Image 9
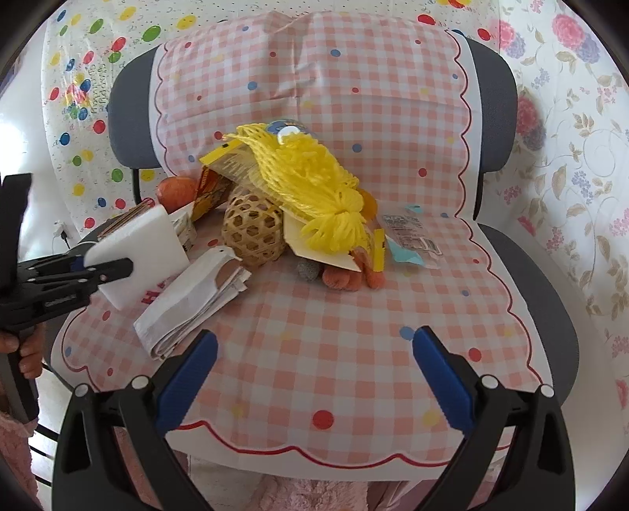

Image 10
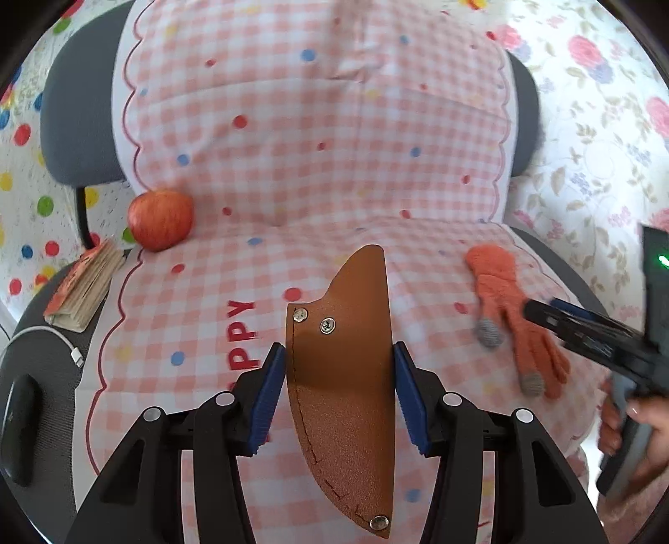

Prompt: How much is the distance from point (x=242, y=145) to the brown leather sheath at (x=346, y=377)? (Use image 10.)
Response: ~0.250 meters.

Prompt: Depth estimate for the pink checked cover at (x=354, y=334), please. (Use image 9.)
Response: ~0.200 meters.

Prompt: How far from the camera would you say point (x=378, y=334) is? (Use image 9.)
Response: ~0.200 meters.

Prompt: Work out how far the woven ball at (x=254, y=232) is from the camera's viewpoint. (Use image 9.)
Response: ~0.230 meters.

